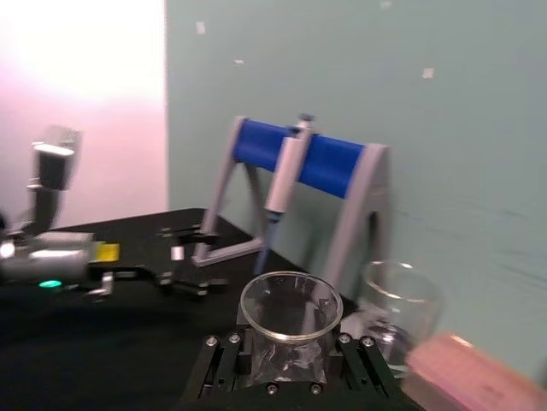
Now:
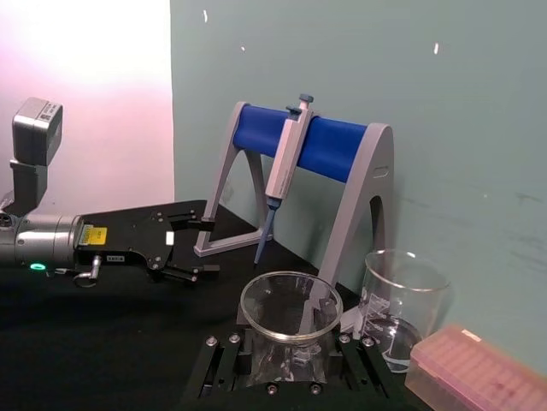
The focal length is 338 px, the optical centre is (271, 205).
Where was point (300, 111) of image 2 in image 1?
[301, 130]
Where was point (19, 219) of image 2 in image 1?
[34, 238]
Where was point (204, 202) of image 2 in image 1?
[200, 211]
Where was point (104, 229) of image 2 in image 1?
[114, 246]
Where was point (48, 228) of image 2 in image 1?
[61, 246]
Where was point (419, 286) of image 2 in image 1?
[413, 296]
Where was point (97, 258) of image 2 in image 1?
[109, 274]
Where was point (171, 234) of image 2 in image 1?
[177, 249]
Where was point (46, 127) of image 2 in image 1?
[67, 154]
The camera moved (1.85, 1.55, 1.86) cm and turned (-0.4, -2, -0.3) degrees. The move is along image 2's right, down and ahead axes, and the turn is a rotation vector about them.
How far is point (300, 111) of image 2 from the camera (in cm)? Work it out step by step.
In image 1: (301, 130)
Lens distortion: small
With the camera's turn undone = (301, 130) rotated by (0.4, 2, 0.3) degrees = (313, 127)
Disparity in y = 127 - 111 = 16 px
Pixels from centre = 127 - 205 = -78 px
Depth = (focal length · move down - pixels from centre · move ahead) / disparity = (338 · 1.55 - (-78) · 1.86) / 16 = (523.9 - (-145.08)) / 16 = 668.98 / 16 = 41.8 cm
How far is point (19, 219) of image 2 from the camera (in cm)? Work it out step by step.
In image 1: (34, 238)
Lens distortion: small
With the camera's turn undone = (34, 238) rotated by (0.4, 2, 0.3) degrees = (51, 234)
Disparity in x = 51 - 19 = 32 px
Pixels from centre = 51 - 271 = -220 px
Depth = (focal length · move right - pixels from centre · move ahead) / disparity = (338 · 1.85 - (-220) · 1.86) / 32 = (625.3 - (-409.2)) / 32 = 1034.5 / 32 = 32.3 cm
